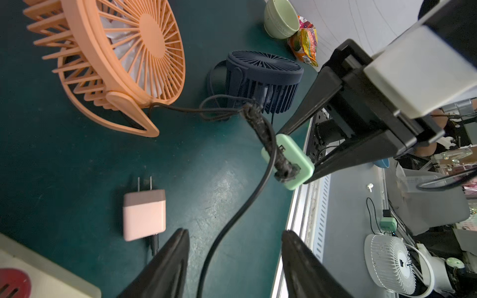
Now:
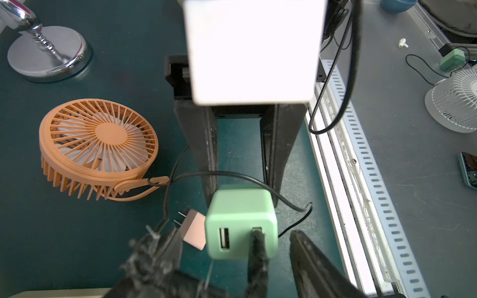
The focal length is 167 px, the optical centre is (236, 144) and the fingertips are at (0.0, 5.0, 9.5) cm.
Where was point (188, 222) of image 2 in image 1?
[143, 200]
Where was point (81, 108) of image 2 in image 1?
out of view
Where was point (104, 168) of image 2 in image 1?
[122, 62]
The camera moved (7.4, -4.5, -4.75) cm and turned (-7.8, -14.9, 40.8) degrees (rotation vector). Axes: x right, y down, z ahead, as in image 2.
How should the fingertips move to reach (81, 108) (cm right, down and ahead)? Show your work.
Same point in image 1: out of view, so can't triangulate
Depth ≈ 22.6 cm
Right of the camera ≈ -21.0 cm
Down from the camera ≈ -4.6 cm
From the fingertips = (right, down, depth) − fingertips = (-21.0, -4.6, 22.6) − (0.0, 5.0, 9.5) = (-21.0, -9.6, 13.1) cm
Would the fingertips close on that exact spot? no
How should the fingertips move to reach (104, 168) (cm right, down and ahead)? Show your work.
Same point in image 1: (122, 62)
Lens distortion: small, but non-square pixels can throw off triangulation
Depth ≈ 20.0 cm
Right of the camera ≈ -15.8 cm
Down from the camera ≈ 2.7 cm
From the fingertips = (right, down, depth) − fingertips = (-15.8, 2.7, 20.0) − (0.0, 5.0, 9.5) = (-15.8, -2.3, 10.5) cm
Would the fingertips close on that exact spot? no
